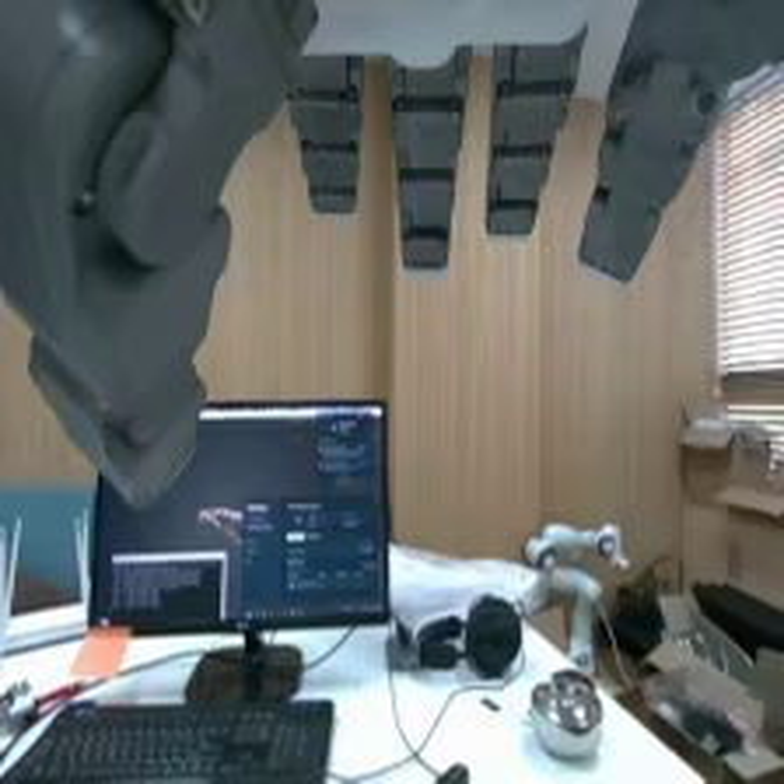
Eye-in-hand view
[request] What's the real length of the monitor, longest dimension?
A: 871 mm
B: 545 mm
[reply] B
